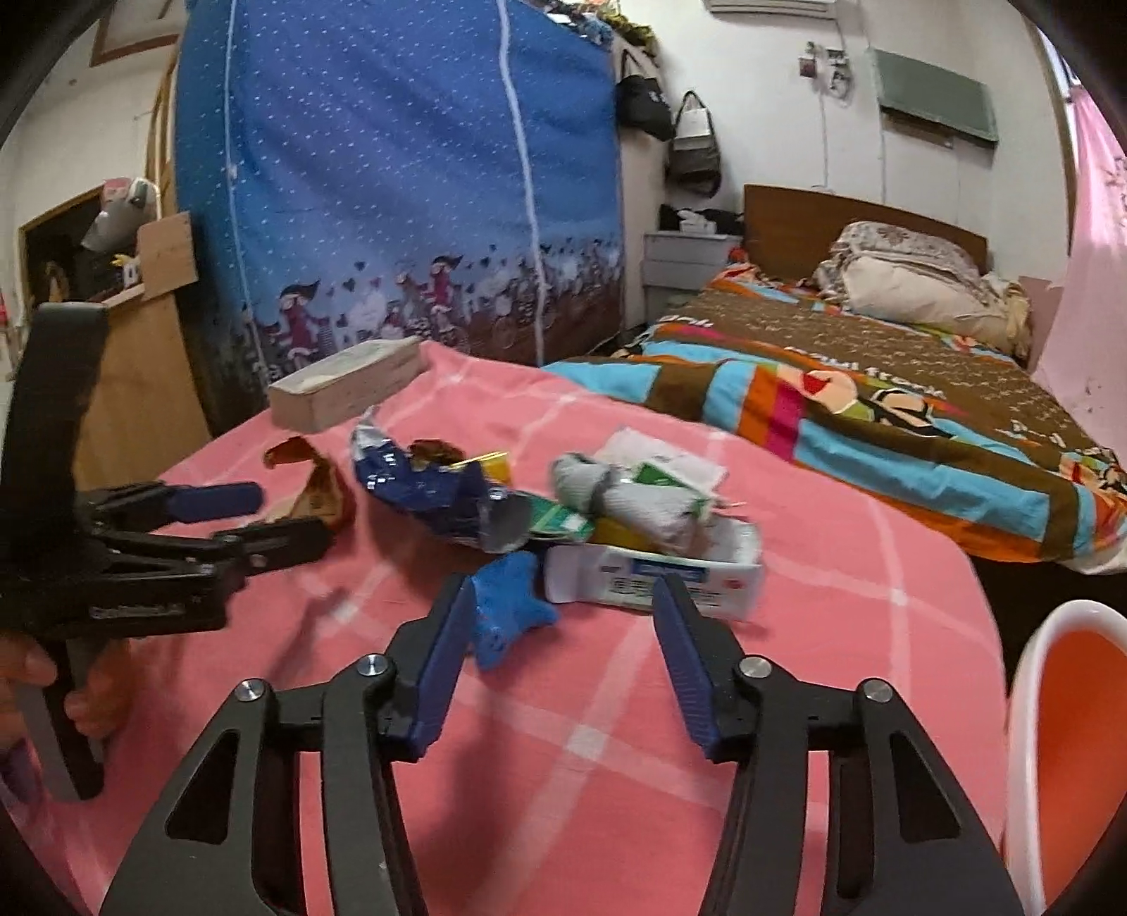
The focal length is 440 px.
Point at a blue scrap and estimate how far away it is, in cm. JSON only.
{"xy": [508, 614], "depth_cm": 12.8}
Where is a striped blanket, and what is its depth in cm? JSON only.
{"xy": [846, 395], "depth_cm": 48.8}
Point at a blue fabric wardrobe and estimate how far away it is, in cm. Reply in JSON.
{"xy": [395, 177], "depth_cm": 68.5}
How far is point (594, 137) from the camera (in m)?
1.232
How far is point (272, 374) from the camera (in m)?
0.652
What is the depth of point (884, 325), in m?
1.152
